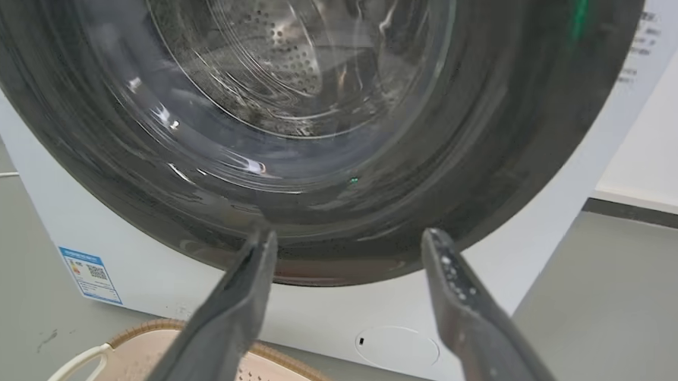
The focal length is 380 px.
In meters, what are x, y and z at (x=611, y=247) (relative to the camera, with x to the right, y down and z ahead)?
(0.610, 0.126, 0.812)

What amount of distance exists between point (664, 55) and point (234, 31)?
1.101 ft

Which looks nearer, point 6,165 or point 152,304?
point 152,304

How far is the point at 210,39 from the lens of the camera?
36.0cm

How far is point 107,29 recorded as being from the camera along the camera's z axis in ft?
1.109

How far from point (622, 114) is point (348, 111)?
21.9 cm

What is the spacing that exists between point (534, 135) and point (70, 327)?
72.5cm

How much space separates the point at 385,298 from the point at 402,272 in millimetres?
127

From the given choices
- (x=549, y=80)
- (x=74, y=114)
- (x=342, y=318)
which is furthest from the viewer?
(x=342, y=318)

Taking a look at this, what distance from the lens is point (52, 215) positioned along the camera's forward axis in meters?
0.492

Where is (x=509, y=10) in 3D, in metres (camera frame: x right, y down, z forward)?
(0.104, -0.110, 0.234)

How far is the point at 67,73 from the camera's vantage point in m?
0.337

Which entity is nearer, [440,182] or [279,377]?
[440,182]

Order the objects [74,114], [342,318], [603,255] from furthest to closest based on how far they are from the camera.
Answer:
[603,255] → [342,318] → [74,114]

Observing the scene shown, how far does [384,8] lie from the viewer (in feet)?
1.008

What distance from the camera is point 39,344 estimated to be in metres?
0.567

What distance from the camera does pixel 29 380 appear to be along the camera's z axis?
51.7cm

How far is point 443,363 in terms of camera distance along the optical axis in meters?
0.510

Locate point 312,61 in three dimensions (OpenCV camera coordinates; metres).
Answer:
(-0.025, -0.118, 0.354)

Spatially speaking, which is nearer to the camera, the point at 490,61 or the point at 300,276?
the point at 490,61

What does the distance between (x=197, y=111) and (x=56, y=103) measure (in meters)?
0.123

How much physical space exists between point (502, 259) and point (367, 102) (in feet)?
0.689

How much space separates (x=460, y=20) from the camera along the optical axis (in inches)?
10.07
